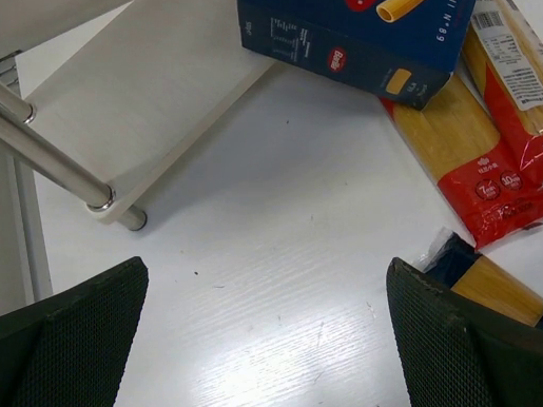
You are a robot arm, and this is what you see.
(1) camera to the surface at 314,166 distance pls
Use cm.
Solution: 44.0 cm.
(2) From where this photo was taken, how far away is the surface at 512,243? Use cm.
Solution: 37.1 cm.
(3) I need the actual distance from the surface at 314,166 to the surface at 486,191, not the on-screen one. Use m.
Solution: 0.167 m.
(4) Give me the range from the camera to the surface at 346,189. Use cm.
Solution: 42.3 cm.
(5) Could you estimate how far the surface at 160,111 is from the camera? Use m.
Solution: 0.427 m.
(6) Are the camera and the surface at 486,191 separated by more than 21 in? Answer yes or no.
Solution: No.
